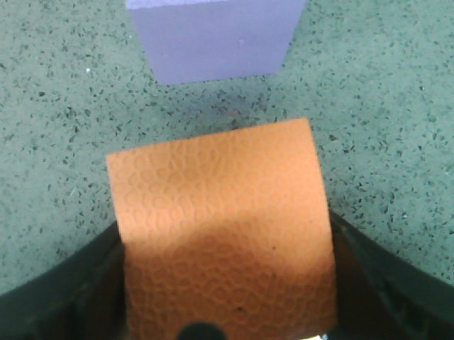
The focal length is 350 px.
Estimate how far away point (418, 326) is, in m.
0.066
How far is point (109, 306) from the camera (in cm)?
8.1
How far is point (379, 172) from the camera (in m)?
0.164
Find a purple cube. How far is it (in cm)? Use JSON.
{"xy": [196, 40], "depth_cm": 13.6}
